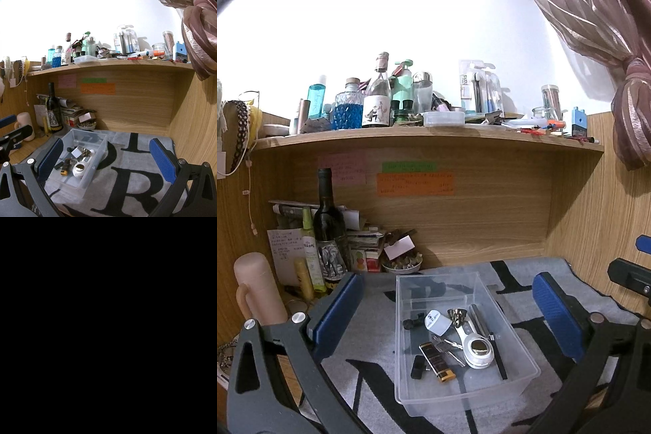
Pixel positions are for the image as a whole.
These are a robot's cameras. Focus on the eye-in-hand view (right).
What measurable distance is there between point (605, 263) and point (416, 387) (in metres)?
0.469

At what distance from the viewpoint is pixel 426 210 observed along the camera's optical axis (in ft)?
1.853

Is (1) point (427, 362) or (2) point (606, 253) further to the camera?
(2) point (606, 253)

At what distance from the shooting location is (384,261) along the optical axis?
500 mm

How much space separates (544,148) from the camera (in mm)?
420

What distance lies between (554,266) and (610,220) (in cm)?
21.8

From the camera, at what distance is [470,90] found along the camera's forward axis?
0.450 meters

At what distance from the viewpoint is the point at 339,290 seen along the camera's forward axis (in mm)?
90

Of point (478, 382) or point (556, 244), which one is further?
point (556, 244)

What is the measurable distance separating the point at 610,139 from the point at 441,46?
53.6cm

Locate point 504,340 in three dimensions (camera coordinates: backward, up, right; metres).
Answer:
(-0.253, -0.185, 0.102)

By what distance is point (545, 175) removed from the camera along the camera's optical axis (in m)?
0.565

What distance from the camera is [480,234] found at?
596mm

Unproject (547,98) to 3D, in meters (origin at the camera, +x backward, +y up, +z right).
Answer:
(-0.450, 0.341, 0.319)

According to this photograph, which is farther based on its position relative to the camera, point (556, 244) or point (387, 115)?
point (556, 244)

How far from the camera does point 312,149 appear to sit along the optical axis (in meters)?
0.396

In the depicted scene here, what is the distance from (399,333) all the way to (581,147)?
47.7cm

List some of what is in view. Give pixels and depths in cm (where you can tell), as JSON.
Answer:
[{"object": "dark wine bottle", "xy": [327, 230], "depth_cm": 35.8}, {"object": "small black block", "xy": [419, 366], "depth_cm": 24.3}, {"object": "crowded shelf", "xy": [427, 131], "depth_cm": 30.6}, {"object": "pink flask", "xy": [259, 289]}, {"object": "thin black stick", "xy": [498, 357], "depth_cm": 25.4}, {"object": "clear plastic bin", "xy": [526, 369]}]
